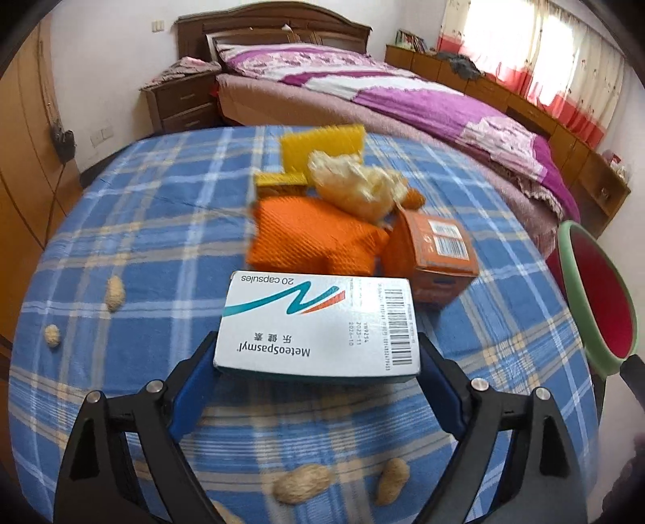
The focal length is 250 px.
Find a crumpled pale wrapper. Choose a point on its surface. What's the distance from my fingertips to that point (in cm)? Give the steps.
Where the fingertips would meet: at (319, 331), depth ≈ 13.1 cm
Crumpled pale wrapper: at (355, 186), depth ≈ 15.4 cm
Forward = object depth − fingertip depth = 15.4 − 13.1 = 2.3 cm
Right of the fingertips ≈ 2.3 cm
Down from the fingertips ≈ -8.7 cm
Straight-line distance = √(forward² + right² + down²) = √(2.3² + 2.3² + (-8.7)²) = 9.3 cm
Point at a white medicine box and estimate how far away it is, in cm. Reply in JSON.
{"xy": [318, 327], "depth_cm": 10.3}
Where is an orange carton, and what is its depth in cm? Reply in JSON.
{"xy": [435, 253], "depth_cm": 12.2}
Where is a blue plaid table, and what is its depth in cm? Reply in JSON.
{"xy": [141, 225], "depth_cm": 17.8}
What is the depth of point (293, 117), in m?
0.923
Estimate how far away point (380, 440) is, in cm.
10.5
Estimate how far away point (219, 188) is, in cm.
21.6
